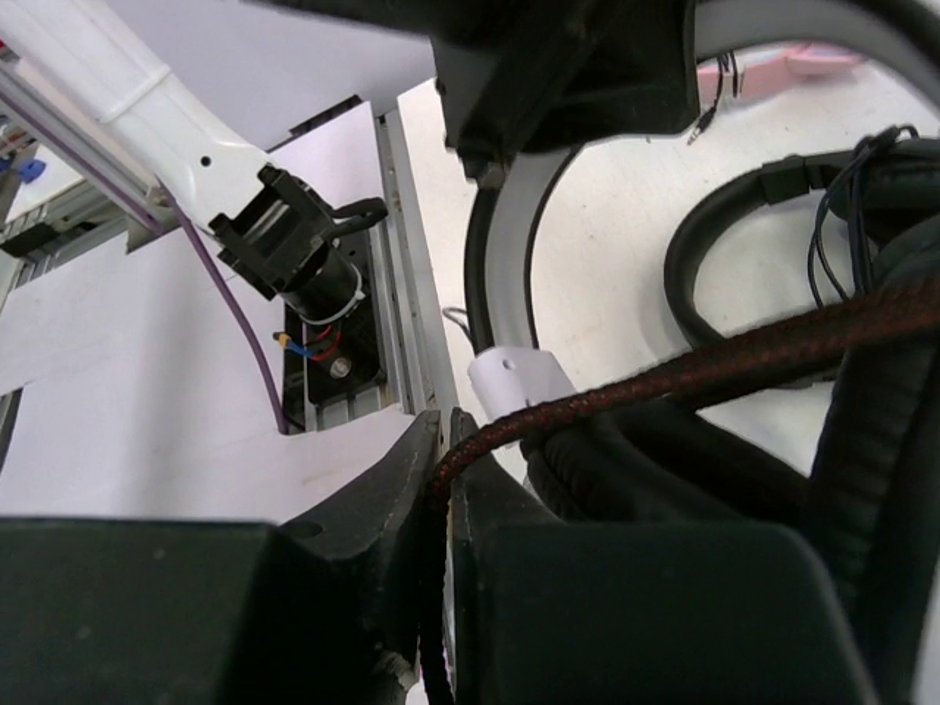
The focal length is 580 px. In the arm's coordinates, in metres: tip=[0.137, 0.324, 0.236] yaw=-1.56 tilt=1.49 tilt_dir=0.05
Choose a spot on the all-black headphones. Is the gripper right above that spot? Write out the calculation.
All-black headphones: at (873, 513)
Going straight down, the gripper lands at: (608, 599)
Offset right in the picture ≈ 0.082 m
Offset up in the picture ≈ -0.041 m, ignoring height (the point only appears above the landing spot because of the viewpoint)
Picture right, in the arm's axes = (cos(yaw), sin(yaw)) = (cos(-1.56), sin(-1.56)) = (0.011, -1.000)
Picture up, in the arm's axes = (-sin(yaw), cos(yaw)) = (1.000, 0.011)
Move = offset right · picture right + offset up · picture up = 0.082 · (0.011, -1.000) + (-0.041) · (1.000, 0.011) = (-0.040, -0.082) m
New position = tip + move = (0.137, 0.324) + (-0.040, -0.082) = (0.097, 0.242) m
Length of the move = √((-0.040)² + (-0.082)²) = 0.091 m
Lined up (within 0.02 m)? 0.091 ≥ 0.02, so no
